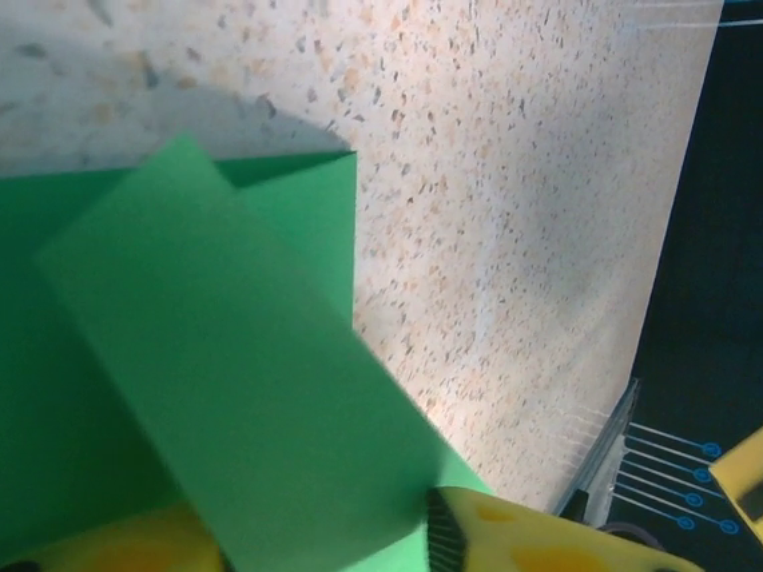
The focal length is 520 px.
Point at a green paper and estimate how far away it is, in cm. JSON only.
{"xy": [287, 435], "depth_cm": 7.6}
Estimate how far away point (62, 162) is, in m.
0.064
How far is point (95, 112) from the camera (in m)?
0.066
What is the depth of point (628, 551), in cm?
6.5
